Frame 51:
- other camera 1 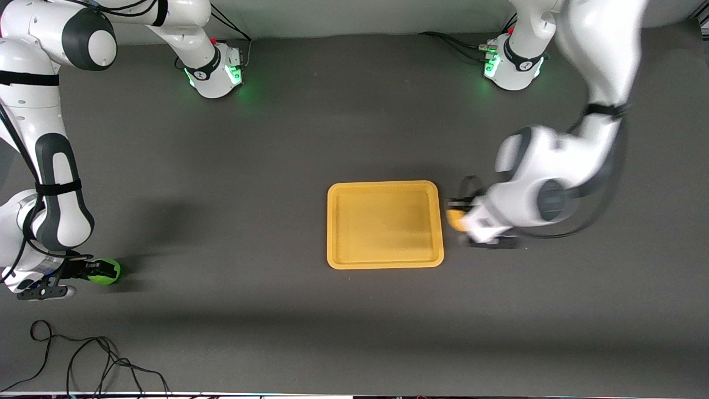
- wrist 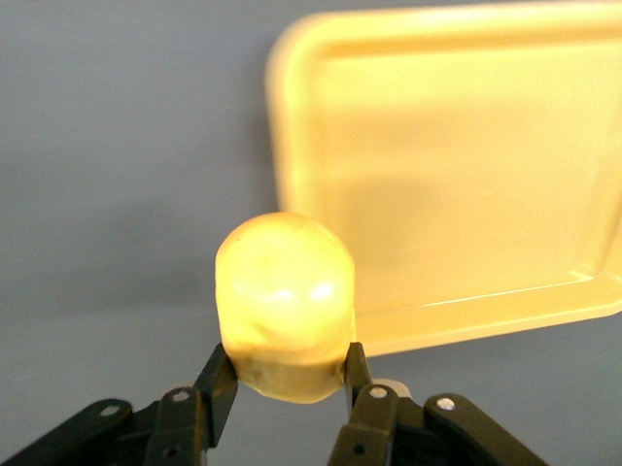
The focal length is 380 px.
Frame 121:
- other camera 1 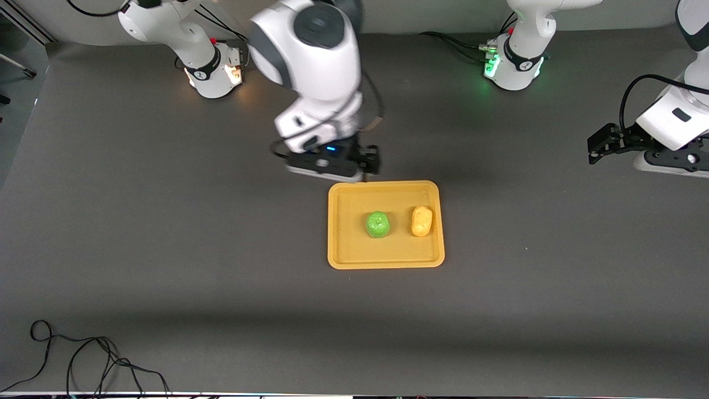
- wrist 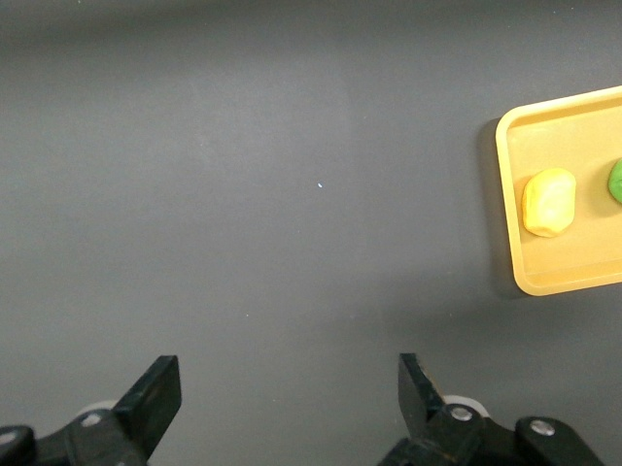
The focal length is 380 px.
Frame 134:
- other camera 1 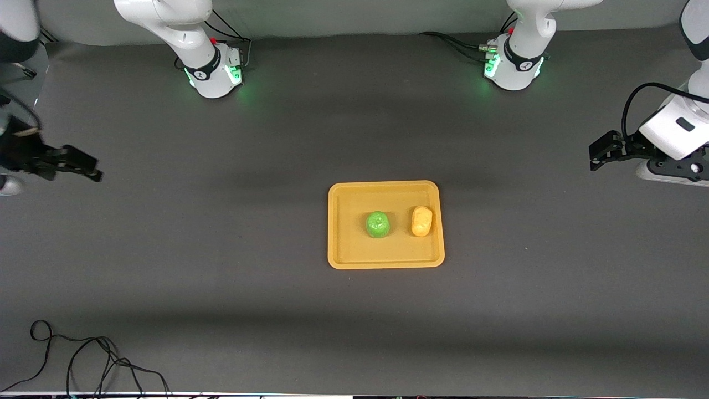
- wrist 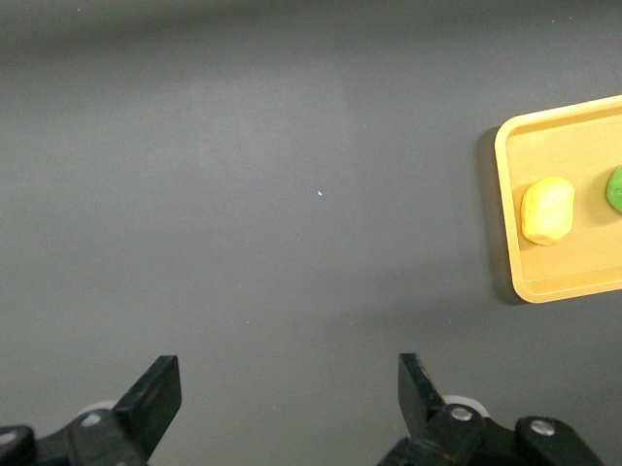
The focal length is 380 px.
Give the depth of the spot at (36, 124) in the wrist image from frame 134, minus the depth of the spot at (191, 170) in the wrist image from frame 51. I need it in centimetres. 28.2 centimeters
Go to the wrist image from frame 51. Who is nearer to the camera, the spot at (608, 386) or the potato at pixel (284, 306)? the potato at pixel (284, 306)
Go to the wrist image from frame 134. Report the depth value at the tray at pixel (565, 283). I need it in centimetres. 54.0 centimeters
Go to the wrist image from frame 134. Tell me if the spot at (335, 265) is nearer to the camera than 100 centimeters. yes
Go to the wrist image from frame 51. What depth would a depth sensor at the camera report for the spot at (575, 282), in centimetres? 36.7 centimeters
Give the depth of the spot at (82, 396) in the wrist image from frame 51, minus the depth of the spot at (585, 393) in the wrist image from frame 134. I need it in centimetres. -23.8 centimeters
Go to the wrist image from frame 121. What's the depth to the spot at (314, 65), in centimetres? 52.8 centimeters
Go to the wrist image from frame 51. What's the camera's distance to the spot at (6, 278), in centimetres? 28.2 centimeters
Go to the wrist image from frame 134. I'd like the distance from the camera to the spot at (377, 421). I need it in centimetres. 59.6 centimeters
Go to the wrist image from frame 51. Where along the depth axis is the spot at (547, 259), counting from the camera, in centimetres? 35.2 centimeters
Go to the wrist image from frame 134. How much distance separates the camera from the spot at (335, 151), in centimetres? 54.2 centimeters
